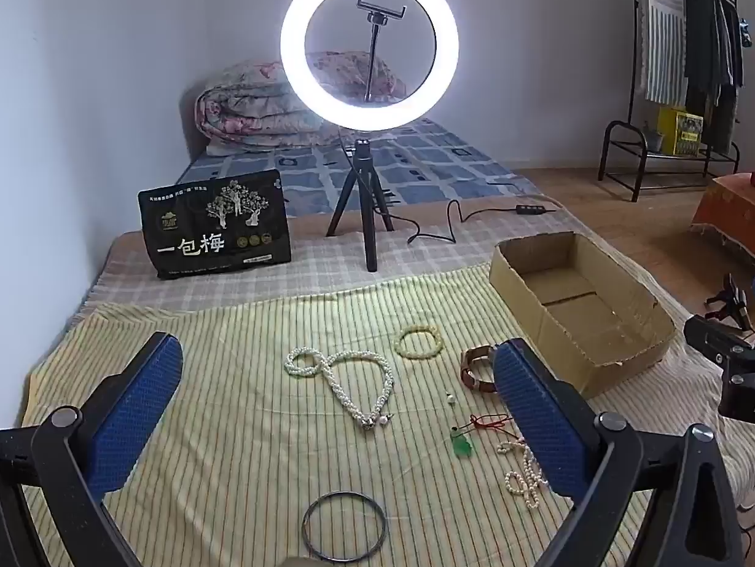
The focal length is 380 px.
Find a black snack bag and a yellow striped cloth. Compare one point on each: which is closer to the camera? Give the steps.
Black snack bag: at (217, 224), depth: about 58.2 cm
Yellow striped cloth: at (223, 458), depth: about 30.4 cm
Comparison: 30.4 < 58.2
Closer: yellow striped cloth
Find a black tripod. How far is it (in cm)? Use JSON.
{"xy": [368, 202], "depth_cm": 60.0}
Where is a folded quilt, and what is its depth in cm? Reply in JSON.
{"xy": [266, 101], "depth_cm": 122.3}
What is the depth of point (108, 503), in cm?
23.5
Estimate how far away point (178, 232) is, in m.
0.567
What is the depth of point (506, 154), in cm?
195.1
